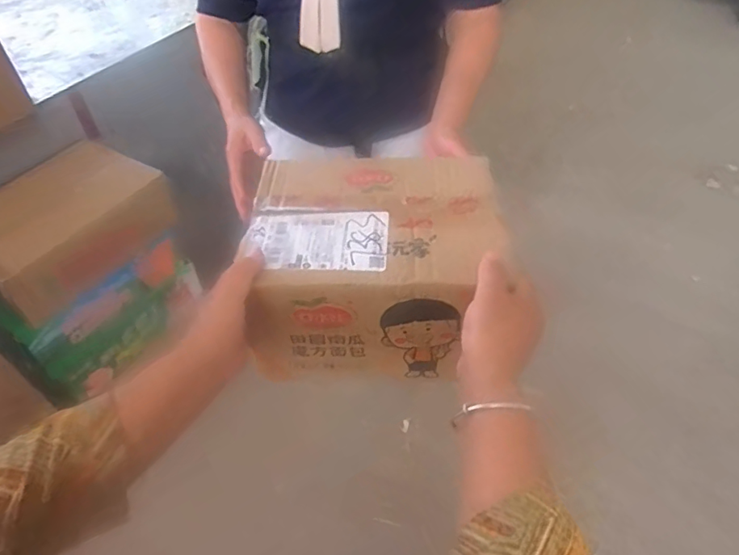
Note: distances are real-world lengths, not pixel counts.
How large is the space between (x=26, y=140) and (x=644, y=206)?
6.853ft

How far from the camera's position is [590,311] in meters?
1.582

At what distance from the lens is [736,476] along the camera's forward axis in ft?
4.226

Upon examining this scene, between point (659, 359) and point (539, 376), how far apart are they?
1.273 feet

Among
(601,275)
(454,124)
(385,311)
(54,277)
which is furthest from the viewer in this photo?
(601,275)

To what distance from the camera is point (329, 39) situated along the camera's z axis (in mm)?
817

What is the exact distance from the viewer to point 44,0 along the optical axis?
1.619 meters

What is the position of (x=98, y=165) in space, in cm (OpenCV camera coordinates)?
(-61.4, -25.4, 116.7)

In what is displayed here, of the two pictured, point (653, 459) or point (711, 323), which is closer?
point (653, 459)

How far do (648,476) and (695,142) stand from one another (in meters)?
1.587

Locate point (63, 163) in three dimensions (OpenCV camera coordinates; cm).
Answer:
(-68.1, -25.3, 114.6)

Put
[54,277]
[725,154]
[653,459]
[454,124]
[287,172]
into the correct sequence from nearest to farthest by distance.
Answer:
[287,172] < [454,124] < [54,277] < [653,459] < [725,154]

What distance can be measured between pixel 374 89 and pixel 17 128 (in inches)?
31.07

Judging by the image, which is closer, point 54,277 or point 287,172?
point 287,172

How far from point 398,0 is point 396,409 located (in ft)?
3.396

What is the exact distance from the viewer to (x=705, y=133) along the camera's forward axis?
2.251 metres

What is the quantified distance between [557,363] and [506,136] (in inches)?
40.81

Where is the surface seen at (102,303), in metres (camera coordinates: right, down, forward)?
(-0.595, 0.058, 1.155)

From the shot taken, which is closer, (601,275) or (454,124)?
(454,124)

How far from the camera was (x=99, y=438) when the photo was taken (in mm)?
373

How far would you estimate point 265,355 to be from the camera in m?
0.539

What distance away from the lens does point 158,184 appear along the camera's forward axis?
1156mm

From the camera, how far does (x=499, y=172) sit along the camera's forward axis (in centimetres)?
182.7
